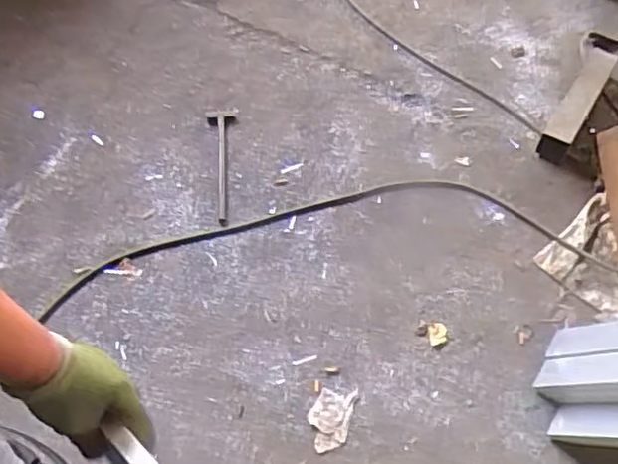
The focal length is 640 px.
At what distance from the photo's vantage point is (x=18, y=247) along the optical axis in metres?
1.772

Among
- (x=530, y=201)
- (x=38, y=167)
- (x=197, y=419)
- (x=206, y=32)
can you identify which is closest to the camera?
(x=197, y=419)

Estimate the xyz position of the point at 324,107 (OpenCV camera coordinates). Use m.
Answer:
(0.048, -0.373, 1.911)

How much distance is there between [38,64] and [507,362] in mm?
1724

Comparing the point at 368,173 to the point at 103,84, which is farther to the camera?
the point at 103,84

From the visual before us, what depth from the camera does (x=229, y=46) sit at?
207.2 centimetres

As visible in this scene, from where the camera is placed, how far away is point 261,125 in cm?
191.0

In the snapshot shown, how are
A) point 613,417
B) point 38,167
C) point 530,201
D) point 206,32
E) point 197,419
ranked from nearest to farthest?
point 613,417, point 197,419, point 530,201, point 38,167, point 206,32

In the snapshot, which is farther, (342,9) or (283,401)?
(342,9)

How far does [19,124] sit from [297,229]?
3.199 feet

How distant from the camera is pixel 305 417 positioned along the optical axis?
1.456 metres

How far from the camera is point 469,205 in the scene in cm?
169.0

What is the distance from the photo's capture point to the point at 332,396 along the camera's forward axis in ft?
4.829

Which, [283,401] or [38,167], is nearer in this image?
[283,401]

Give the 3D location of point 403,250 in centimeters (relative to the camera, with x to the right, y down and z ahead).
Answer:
(24.3, 4.7, 164.4)

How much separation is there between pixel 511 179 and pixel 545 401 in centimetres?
59.5

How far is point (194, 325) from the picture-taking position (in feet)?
5.264

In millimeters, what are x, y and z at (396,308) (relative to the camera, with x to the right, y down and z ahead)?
(214, 186, 1567)

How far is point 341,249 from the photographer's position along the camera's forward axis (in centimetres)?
167.2

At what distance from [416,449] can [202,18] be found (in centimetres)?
155.7

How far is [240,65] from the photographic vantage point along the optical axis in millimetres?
2019

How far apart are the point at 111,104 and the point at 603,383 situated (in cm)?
160.1

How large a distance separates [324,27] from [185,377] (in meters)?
1.206
